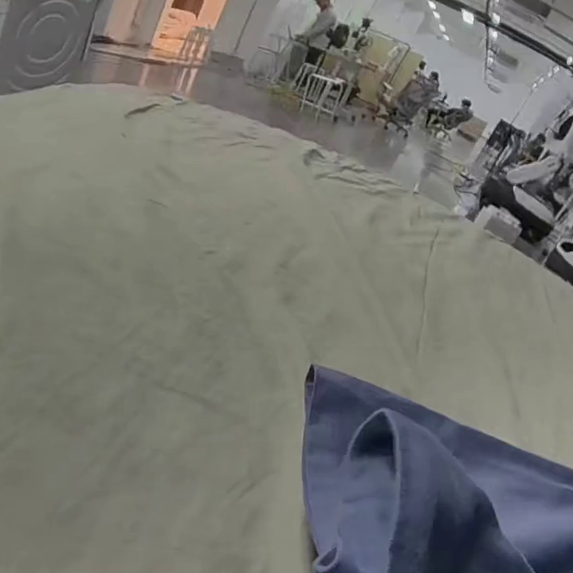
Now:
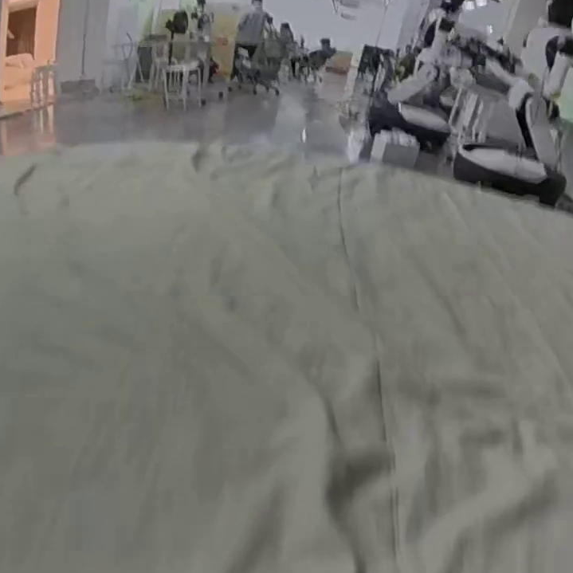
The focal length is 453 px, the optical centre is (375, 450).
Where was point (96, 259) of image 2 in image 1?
[172, 204]
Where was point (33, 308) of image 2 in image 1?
[88, 224]
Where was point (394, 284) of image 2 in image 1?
[462, 341]
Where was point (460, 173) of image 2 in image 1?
[553, 266]
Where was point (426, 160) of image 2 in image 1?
[524, 245]
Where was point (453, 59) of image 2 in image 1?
out of view
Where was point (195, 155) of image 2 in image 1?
[309, 152]
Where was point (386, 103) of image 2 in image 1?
[503, 180]
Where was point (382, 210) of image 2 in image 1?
[472, 268]
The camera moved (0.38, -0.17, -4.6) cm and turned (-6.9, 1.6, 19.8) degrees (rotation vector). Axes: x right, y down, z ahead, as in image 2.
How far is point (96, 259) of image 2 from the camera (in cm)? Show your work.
Same point in image 1: (172, 204)
Lens distortion: too large to triangulate
Depth by eye ≈ 38.9 cm
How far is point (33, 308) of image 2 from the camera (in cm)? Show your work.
Same point in image 1: (88, 224)
Lens distortion: too large to triangulate
Depth by eye ≈ 32.2 cm
